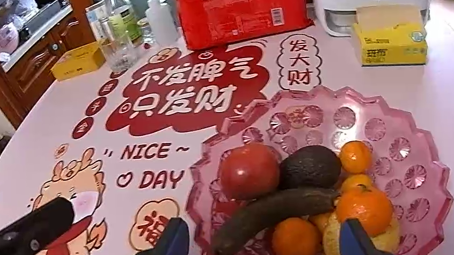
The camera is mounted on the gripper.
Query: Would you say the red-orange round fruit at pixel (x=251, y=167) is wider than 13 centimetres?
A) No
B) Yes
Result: A) No
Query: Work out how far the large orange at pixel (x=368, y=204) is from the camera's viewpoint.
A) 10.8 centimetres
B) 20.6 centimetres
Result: B) 20.6 centimetres
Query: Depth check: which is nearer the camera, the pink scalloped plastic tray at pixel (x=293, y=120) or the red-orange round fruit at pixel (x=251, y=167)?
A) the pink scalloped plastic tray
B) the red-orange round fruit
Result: B) the red-orange round fruit
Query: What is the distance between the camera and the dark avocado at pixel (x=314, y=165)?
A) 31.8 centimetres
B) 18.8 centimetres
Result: A) 31.8 centimetres
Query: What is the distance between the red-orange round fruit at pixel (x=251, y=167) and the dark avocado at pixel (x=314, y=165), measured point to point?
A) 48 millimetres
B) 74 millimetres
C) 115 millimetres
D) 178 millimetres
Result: B) 74 millimetres
